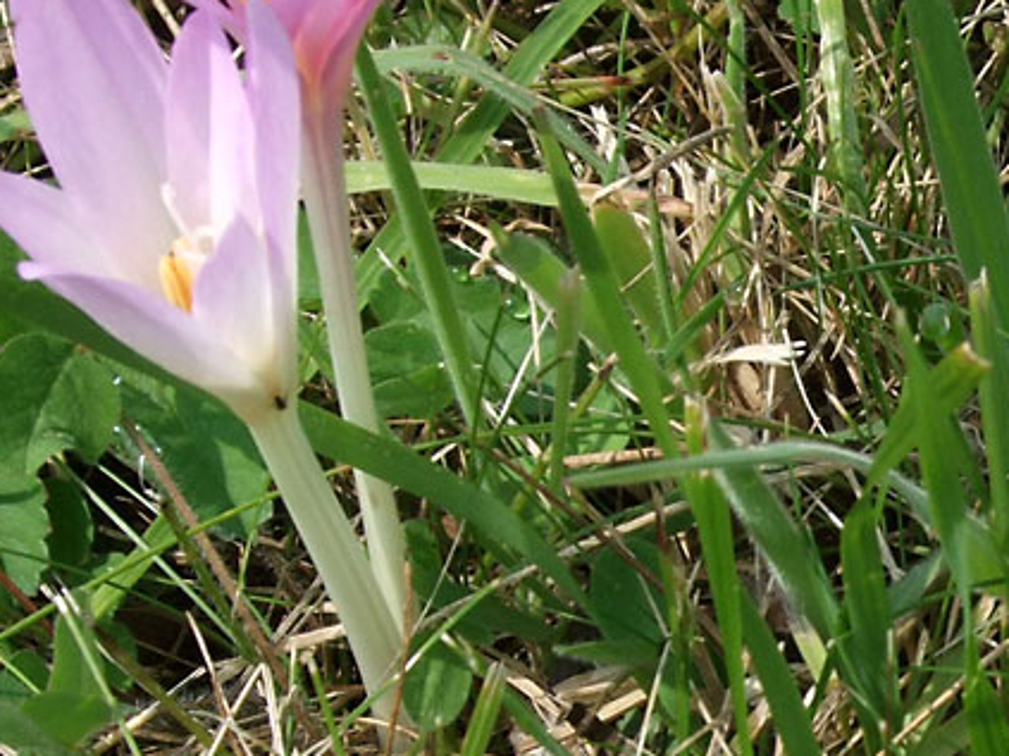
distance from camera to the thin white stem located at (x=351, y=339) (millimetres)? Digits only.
296
